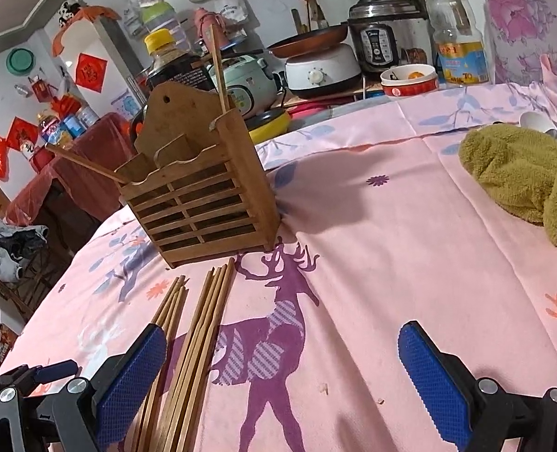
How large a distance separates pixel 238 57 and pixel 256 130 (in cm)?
39.5

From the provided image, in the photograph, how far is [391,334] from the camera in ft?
0.520

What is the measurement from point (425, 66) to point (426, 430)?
0.617m

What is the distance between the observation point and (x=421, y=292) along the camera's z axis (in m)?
0.174

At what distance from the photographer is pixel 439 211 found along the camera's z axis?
0.228 metres

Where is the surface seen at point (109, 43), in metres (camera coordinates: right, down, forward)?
(-1.400, -1.544, 1.707)

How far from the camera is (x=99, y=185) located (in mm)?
1616

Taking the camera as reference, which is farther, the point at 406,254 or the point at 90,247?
the point at 90,247

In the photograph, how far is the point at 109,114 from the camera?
5.877 feet

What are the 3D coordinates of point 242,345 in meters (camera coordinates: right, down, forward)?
(-0.028, 0.089, 0.200)

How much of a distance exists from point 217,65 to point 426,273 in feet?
0.842

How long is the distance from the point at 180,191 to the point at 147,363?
0.667 feet

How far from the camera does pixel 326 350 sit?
168 millimetres

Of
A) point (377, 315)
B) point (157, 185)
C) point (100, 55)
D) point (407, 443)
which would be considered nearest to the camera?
point (407, 443)

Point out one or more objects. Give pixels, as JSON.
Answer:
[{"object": "clear plastic oil bottle", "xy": [454, 27]}]

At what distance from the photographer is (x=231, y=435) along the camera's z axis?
142 mm

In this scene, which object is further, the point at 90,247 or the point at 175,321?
the point at 90,247

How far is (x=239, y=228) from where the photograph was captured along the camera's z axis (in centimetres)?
28.7
